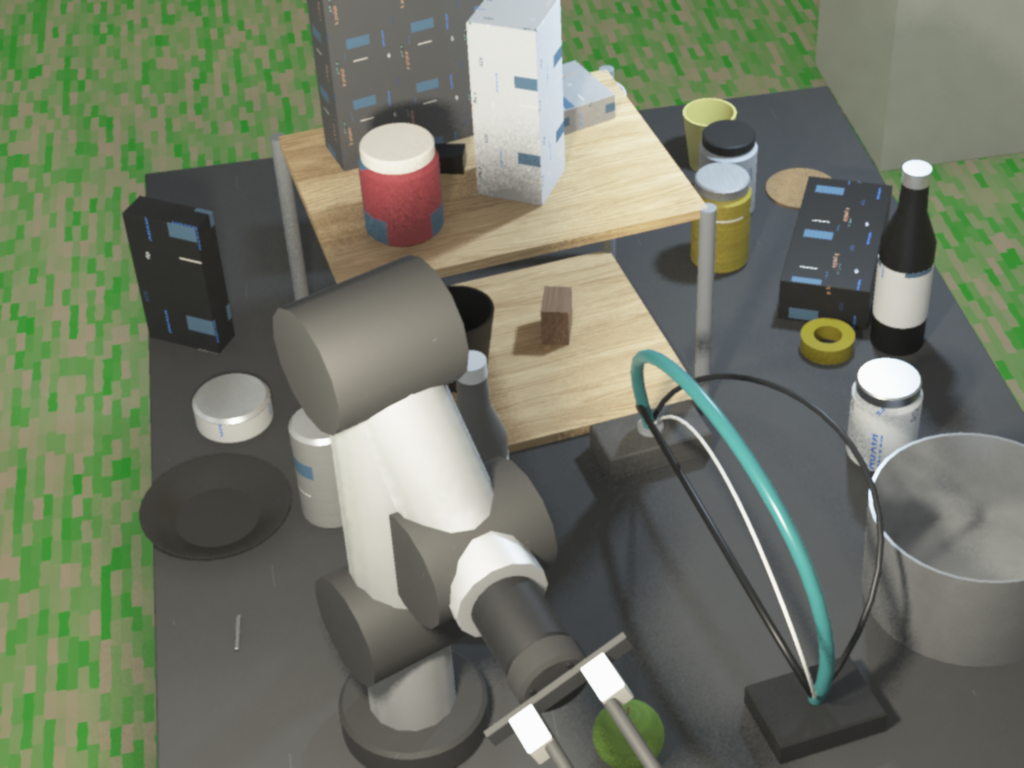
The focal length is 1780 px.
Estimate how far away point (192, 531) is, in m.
1.827
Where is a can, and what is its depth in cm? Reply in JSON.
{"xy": [232, 408], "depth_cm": 192.6}
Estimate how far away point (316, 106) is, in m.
4.181
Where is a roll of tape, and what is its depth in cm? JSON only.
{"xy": [825, 349], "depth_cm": 198.3}
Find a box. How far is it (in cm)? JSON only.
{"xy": [179, 273], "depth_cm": 199.5}
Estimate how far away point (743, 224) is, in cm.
208.8
